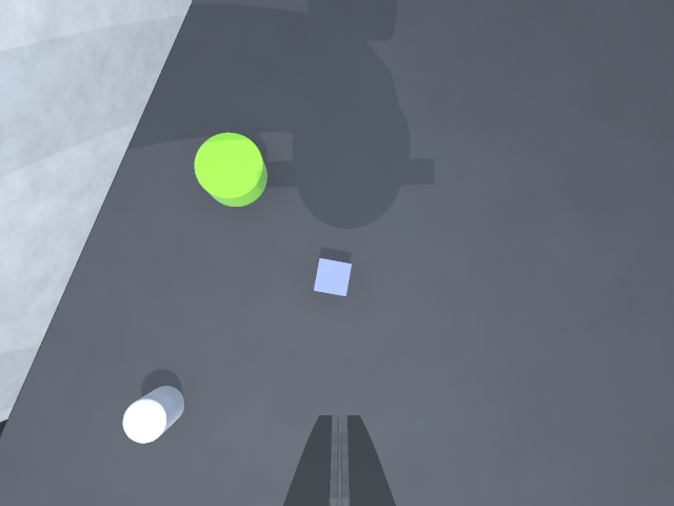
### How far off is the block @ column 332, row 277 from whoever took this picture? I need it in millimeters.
332 mm

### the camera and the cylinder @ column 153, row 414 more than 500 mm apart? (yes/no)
no

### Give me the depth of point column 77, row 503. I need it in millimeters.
328 mm

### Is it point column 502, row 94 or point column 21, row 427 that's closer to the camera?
point column 21, row 427

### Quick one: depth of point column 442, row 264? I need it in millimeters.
367 mm

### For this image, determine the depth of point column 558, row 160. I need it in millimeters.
384 mm

